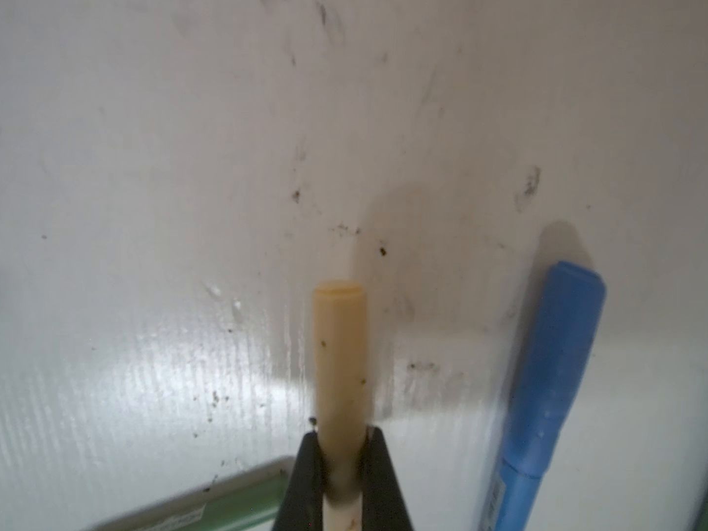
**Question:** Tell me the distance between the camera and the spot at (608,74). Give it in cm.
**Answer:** 8.0

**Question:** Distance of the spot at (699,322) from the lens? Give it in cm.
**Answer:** 9.9

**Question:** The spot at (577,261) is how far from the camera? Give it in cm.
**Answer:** 9.2

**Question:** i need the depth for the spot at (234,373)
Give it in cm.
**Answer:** 9.7

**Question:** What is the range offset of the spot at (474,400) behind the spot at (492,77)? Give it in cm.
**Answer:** 2.6

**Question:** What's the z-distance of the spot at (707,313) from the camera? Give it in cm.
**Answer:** 9.8

